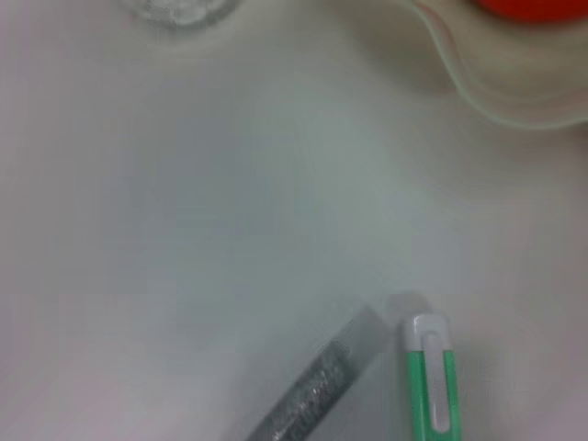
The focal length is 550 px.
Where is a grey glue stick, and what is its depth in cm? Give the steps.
Position in the image: (316, 396)
Edges: (303, 370), (338, 400)
Size in the image = √((338 - 303)² + (400 - 370)²) = 46 px
Real size ≈ 1.5 cm
Distance = focal length × real size / size in the image = 550 × 1.5 / 46 = 17.9 cm
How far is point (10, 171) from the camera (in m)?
0.206
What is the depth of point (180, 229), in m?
0.201
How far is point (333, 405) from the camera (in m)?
0.184
